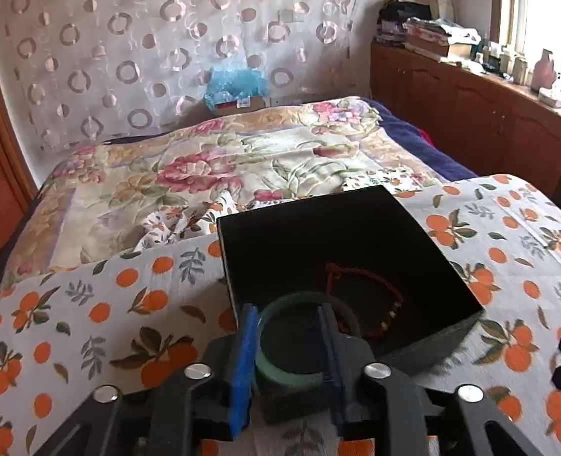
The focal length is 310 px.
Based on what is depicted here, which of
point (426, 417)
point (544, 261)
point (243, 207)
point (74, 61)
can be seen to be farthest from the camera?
point (74, 61)

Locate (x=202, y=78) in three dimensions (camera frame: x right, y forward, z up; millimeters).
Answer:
(-493, 1721, 935)

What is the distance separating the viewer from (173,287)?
234 millimetres

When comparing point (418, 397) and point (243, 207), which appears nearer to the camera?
point (418, 397)

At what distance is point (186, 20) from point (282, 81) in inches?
29.56

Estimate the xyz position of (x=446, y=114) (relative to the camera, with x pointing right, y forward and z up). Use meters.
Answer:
(0.900, 1.423, 0.627)

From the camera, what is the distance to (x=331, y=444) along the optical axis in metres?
0.14

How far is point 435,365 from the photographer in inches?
6.67

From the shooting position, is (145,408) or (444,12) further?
(444,12)

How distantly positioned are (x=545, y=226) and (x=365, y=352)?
33.6 centimetres

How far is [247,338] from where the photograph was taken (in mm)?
97

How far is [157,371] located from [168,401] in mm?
136

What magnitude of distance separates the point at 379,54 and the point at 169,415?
2.24 m

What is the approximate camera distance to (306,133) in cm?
112.2

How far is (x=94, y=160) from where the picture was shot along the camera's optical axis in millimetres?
1035

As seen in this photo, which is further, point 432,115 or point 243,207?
point 432,115

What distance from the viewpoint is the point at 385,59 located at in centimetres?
175.4

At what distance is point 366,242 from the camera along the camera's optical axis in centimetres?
23.9

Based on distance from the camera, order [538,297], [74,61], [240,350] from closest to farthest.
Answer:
[240,350] → [538,297] → [74,61]

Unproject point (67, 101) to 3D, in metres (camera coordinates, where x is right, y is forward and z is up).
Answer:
(-1.334, 1.461, 0.797)

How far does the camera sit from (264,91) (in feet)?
5.80

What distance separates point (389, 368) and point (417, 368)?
101 mm

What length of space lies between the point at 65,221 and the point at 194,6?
1449 millimetres
